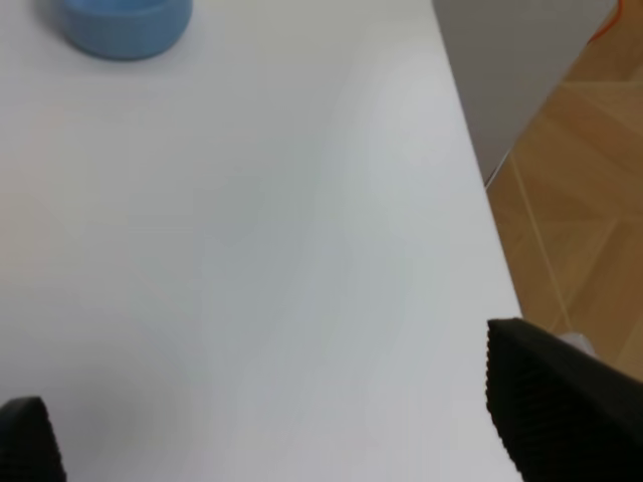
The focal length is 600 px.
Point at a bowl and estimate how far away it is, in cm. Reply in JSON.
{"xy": [111, 29], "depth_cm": 42.7}
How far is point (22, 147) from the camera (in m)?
0.411
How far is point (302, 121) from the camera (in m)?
0.435
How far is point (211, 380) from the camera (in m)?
0.337
